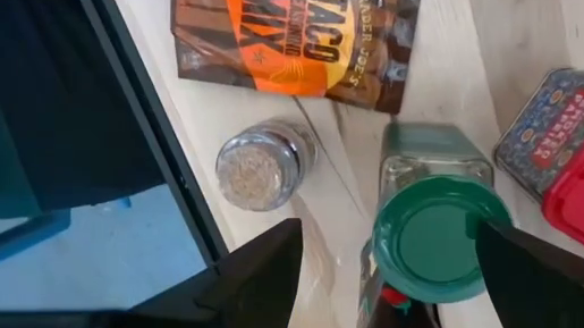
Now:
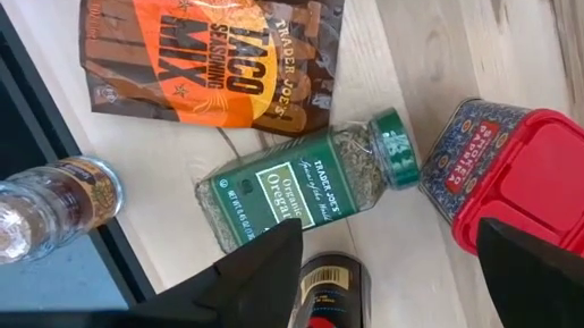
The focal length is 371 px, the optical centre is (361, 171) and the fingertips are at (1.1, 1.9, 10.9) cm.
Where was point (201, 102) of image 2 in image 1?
[277, 69]
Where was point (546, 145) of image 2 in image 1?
out of view
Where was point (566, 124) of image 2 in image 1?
out of view
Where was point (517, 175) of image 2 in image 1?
out of view
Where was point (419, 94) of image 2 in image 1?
[502, 62]
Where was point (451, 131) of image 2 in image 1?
[537, 102]
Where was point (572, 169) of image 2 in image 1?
out of view
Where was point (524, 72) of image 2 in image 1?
out of view
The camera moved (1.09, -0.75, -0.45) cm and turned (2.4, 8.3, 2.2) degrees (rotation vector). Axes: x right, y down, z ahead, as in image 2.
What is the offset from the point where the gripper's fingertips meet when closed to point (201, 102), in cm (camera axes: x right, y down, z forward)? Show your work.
Same point in image 1: (277, 69)
Lens distortion: small, but the point shifts too little to triangulate reliably
Depth by eye ≈ 19.5 cm
Right of the camera = (x - centre x) · depth / focal length = (201 - 361) · 19.5 / 371 = -8.4 cm
Down from the camera = (y - centre y) · depth / focal length = (102 - 171) · 19.5 / 371 = -3.6 cm
From the fingertips = (right, down, depth) - fingertips = (-8.4, -3.6, 19.5) - (1.1, 1.9, 10.9) = (-9.5, -5.5, 8.6) cm
Between the fingers? no
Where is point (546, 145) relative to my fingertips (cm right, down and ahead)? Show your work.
Same point in image 1: out of view, so can't triangulate
Depth by eye ≈ 14.2 cm
Right of the camera = (x - centre x) · depth / focal length = (546 - 361) · 14.2 / 371 = 7.1 cm
Down from the camera = (y - centre y) · depth / focal length = (145 - 171) · 14.2 / 371 = -1.0 cm
From the fingertips = (right, down, depth) - fingertips = (7.1, -1.0, 14.2) - (1.1, 1.9, 10.9) = (6.0, -2.9, 3.3) cm
Between the fingers? no
